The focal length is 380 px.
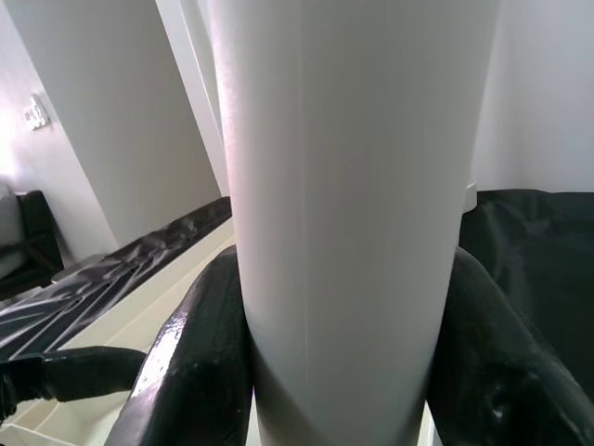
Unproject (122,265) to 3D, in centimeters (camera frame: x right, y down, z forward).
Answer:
(-31.7, 8.8, 67.9)

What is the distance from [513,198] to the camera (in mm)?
554

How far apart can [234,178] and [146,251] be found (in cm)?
71.5

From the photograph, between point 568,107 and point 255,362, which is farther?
point 568,107

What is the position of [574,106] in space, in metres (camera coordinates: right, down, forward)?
(0.365, -0.145, 0.486)

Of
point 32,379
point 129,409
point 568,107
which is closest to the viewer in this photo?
point 129,409

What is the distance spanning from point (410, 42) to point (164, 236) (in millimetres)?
763

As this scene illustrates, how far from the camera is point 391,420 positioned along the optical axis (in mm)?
63

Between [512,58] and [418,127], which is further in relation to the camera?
[512,58]

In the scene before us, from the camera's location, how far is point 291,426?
0.212 feet

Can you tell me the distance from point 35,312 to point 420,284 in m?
0.65

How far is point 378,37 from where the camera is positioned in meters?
0.05

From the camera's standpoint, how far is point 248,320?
64 millimetres

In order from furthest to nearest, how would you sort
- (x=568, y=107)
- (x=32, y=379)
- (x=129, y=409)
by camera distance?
1. (x=568, y=107)
2. (x=32, y=379)
3. (x=129, y=409)

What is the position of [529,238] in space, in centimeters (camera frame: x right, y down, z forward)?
(30.8, 2.8, 49.0)

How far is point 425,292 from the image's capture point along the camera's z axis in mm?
57

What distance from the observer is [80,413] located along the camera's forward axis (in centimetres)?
30.5

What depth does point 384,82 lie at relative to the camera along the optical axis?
5.2cm

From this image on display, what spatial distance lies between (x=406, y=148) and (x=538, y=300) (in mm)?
404

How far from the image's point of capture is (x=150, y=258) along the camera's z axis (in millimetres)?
672

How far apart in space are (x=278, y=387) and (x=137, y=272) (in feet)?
2.05

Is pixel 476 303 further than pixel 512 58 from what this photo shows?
No
